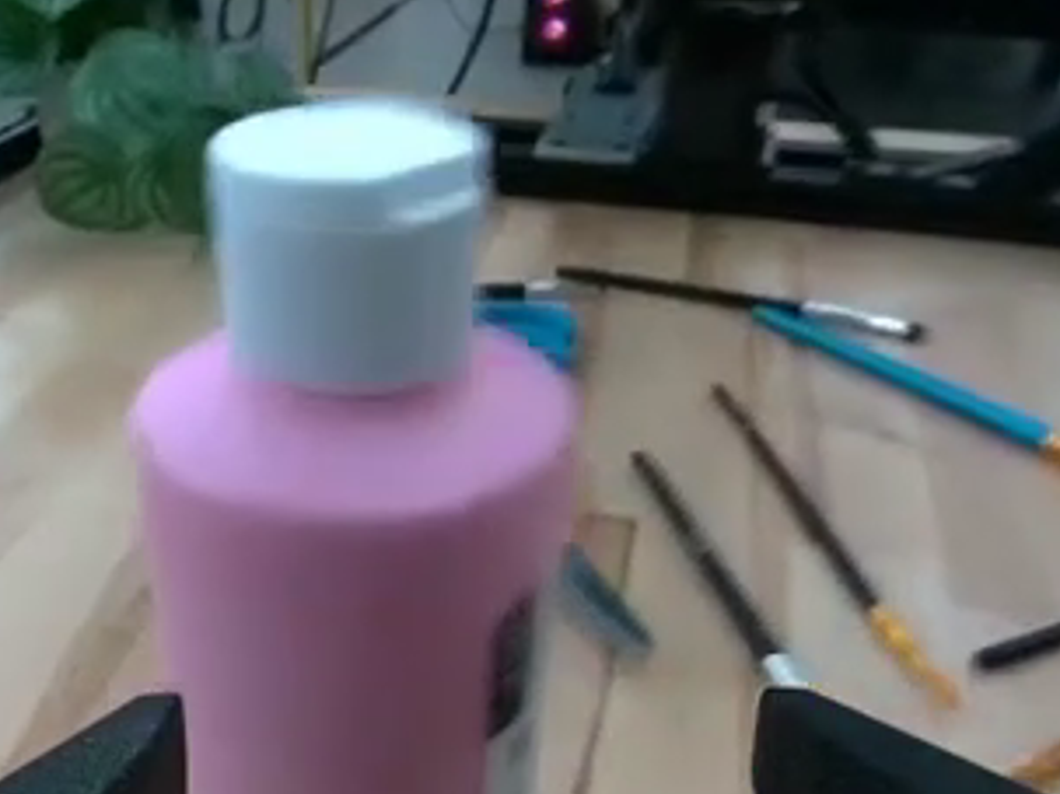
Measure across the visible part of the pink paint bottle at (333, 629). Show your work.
True size ≈ 4.2 cm
Opposite edges: (159, 629), (533, 629)
Size in the image = 533 - 159 = 374 px
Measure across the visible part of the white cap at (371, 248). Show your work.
True size ≈ 2.5 cm
Opposite edges: (215, 248), (477, 248)
Size in the image = 477 - 215 = 262 px
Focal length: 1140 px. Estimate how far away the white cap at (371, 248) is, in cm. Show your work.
Depth = focal length × true size / size in the image = 1140 × 2.5 / 262 = 10.9 cm
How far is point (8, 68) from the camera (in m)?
0.511
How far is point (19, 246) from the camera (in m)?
0.529
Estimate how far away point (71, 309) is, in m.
0.470
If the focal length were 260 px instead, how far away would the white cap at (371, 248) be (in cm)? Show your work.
Depth = focal length × true size / size in the image = 260 × 2.5 / 262 = 2.5 cm
